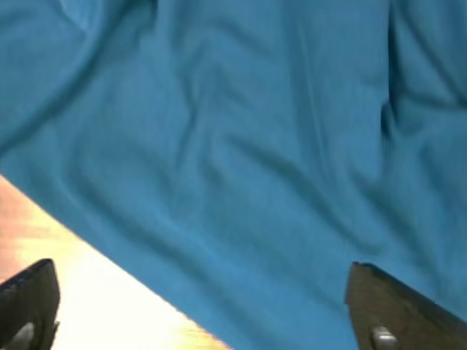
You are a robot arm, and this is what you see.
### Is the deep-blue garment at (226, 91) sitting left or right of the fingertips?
Right, no doubt.

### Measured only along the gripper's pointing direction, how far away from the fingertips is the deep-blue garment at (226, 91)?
Looks like 21.1 cm.

